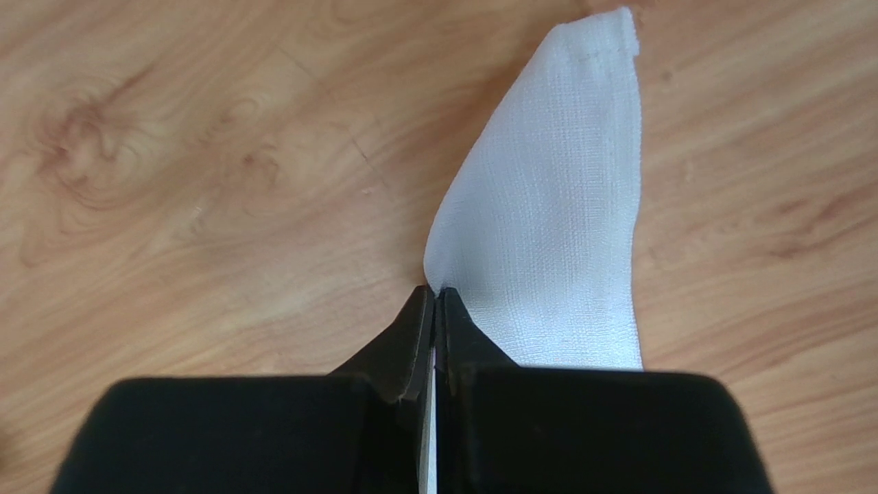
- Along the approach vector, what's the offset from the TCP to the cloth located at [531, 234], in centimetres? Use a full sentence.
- Measured along the approach axis, the fingertips are short of the cloth by 0.8 cm.
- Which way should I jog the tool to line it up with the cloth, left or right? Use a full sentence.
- Horizontally, the cloth is offset from the gripper to the right.
